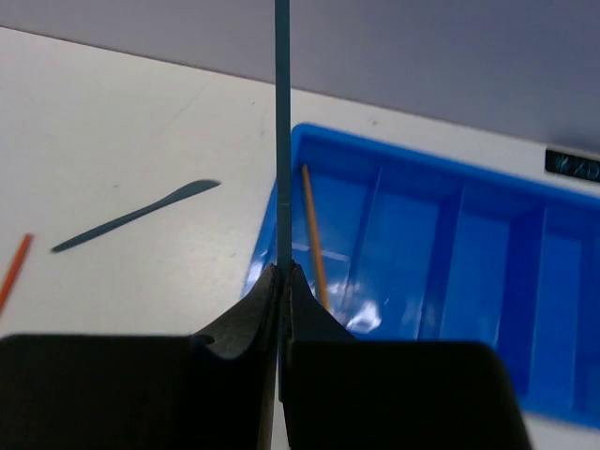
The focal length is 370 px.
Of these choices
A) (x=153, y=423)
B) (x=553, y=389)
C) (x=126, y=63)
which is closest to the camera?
(x=153, y=423)

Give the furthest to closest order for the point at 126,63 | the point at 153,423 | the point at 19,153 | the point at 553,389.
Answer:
the point at 126,63
the point at 19,153
the point at 553,389
the point at 153,423

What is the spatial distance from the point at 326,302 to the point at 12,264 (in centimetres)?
33.0

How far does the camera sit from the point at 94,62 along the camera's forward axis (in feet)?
1.451

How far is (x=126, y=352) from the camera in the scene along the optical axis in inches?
1.30

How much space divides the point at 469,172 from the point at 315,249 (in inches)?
6.54

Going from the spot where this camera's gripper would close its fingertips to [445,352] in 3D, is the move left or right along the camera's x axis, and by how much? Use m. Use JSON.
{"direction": "right", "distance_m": 0.020}

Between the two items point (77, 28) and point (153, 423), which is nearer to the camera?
point (153, 423)

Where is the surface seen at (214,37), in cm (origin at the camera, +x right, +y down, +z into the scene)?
(-9.2, -20.7, 38.9)

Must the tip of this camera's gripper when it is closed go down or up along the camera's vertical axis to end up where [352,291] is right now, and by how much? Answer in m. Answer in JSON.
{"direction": "down", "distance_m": 0.046}

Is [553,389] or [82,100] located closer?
[553,389]

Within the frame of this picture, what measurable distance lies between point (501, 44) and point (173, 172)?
347mm

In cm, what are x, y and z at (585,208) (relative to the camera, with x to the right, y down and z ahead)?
(26.7, -2.1, 33.9)

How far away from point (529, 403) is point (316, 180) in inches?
11.47

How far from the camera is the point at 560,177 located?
1.405 ft

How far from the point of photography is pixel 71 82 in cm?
43.4

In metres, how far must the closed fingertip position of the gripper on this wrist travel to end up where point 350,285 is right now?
0.245

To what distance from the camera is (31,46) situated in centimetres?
44.4

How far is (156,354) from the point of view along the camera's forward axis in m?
0.033

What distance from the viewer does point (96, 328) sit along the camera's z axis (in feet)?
1.208

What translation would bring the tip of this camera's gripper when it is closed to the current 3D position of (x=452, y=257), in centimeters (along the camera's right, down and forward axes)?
(14.8, 0.8, 19.1)

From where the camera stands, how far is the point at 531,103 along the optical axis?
1.253 ft

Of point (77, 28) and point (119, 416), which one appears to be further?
point (77, 28)

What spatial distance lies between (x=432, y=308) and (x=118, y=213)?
0.346 metres

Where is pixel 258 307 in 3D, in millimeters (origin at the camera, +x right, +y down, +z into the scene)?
(-11, 20, 96)

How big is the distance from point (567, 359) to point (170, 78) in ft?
1.771

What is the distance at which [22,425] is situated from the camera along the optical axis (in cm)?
2.9
